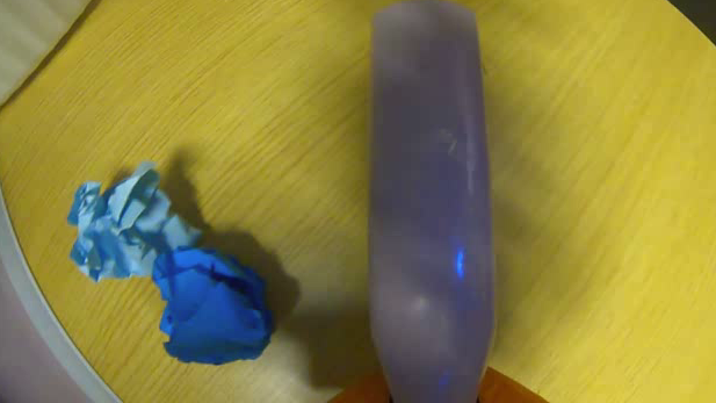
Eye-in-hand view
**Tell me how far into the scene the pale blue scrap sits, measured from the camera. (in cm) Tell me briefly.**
It's 11.2 cm away.

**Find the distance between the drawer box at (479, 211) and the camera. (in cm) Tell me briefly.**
I can't spot any drawer box.

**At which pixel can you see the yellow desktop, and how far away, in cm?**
(607, 138), 14.7 cm

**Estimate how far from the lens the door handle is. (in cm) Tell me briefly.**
I can't tell, because I don't see any door handle.

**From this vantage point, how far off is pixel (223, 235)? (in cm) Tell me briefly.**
It's about 14.0 cm away.

